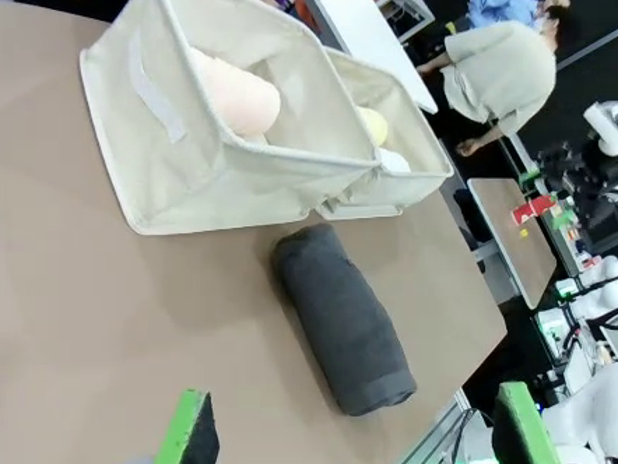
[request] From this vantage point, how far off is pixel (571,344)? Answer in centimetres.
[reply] About 200.1 cm.
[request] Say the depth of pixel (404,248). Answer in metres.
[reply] About 0.853 m.
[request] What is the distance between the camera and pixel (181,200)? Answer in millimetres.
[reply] About 421 mm.
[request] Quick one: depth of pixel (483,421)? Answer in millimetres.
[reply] About 1054 mm.
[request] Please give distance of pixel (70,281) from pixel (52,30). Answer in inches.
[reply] About 11.1 in.
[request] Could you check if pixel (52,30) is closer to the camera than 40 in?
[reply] Yes.
